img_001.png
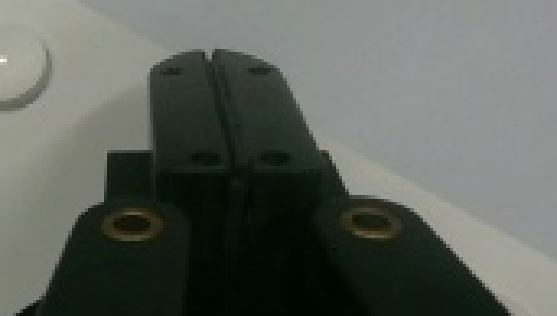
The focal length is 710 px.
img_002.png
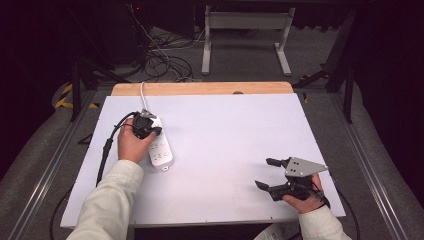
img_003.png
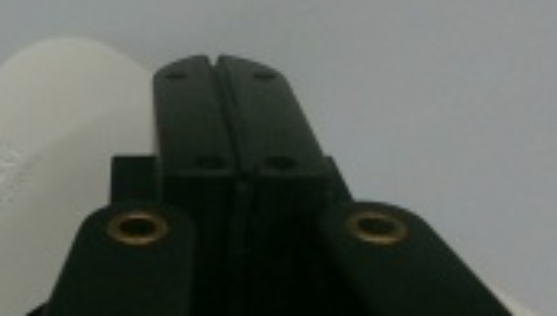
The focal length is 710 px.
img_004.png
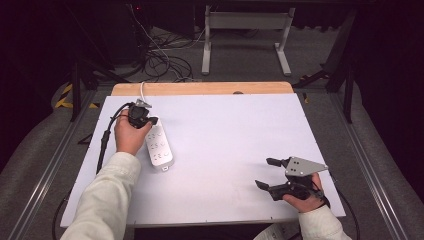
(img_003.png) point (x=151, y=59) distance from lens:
172 mm.
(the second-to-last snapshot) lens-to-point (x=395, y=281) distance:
71 mm.
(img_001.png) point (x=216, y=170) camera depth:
82 mm.
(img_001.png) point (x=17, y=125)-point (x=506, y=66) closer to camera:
Point (x=17, y=125).
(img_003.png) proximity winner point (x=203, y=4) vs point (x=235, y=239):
Point (x=235, y=239).
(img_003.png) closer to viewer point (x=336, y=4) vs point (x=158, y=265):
Point (x=158, y=265).
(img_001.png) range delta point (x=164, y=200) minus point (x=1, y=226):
-22 mm.
